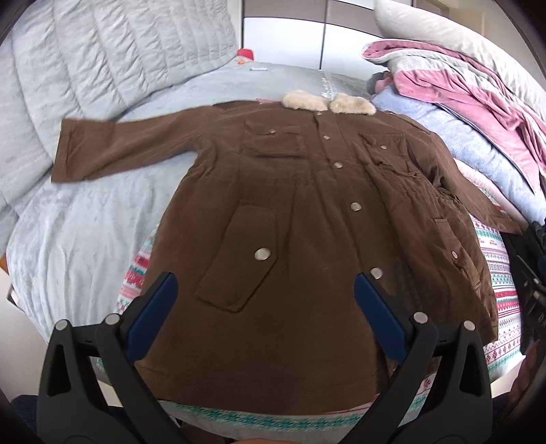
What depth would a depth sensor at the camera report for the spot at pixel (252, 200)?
280 mm or so.
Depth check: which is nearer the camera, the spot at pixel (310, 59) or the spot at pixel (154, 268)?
Pretty sure it's the spot at pixel (154, 268).
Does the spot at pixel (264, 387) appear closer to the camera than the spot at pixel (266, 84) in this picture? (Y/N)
Y
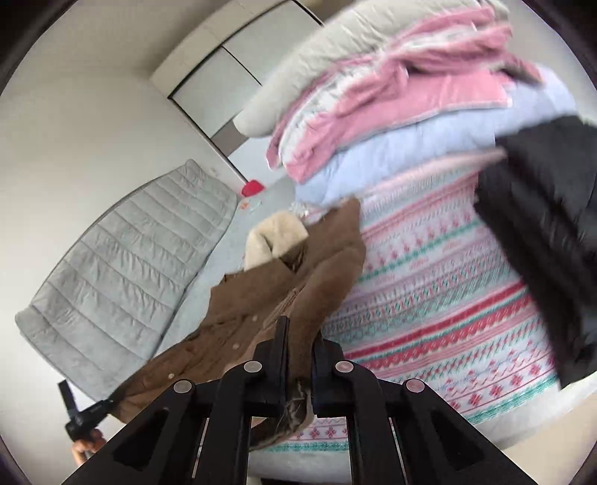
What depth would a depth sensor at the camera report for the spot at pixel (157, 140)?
1605 mm or so.
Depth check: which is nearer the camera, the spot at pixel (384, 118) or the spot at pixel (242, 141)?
Pretty sure it's the spot at pixel (384, 118).
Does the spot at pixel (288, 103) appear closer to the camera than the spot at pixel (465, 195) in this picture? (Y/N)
N
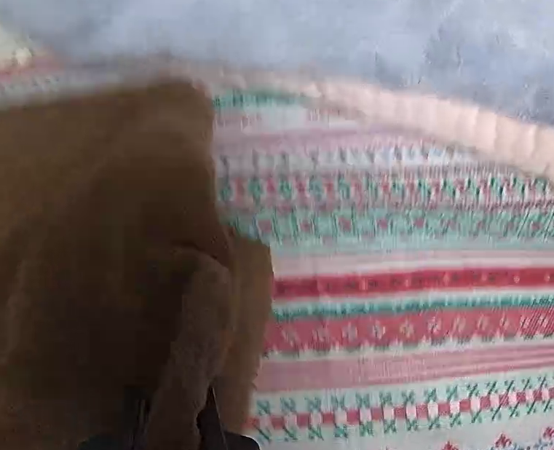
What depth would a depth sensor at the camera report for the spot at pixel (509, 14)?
213 mm or so.
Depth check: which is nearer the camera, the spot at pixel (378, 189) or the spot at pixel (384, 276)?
Pretty sure it's the spot at pixel (384, 276).
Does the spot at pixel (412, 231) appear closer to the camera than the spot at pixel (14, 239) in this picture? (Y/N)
N
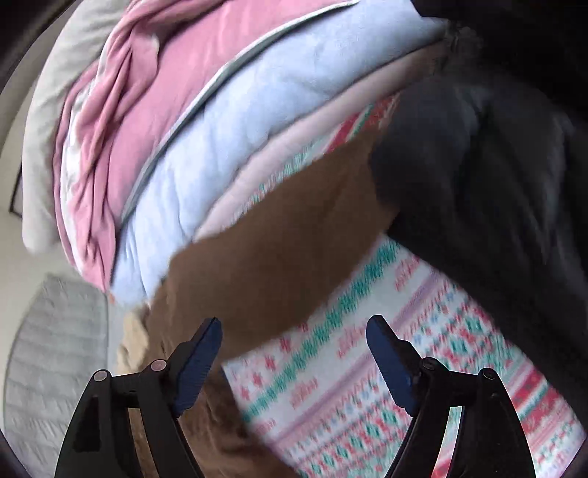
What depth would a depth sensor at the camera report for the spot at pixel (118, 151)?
231 mm or so.
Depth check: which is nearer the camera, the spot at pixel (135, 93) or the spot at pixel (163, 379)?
Pretty sure it's the spot at pixel (163, 379).
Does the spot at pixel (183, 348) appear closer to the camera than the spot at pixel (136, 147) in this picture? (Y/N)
Y
